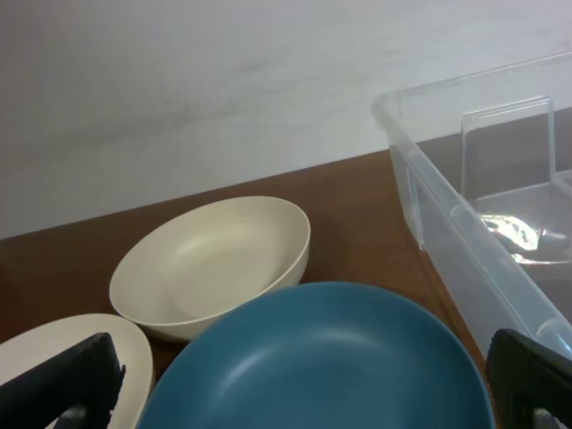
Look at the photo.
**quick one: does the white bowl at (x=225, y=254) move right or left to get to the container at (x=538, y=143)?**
right

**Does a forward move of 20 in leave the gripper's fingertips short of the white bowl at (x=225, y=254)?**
no

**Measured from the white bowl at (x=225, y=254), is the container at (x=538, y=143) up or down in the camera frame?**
up

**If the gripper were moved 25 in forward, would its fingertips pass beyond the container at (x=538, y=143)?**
yes

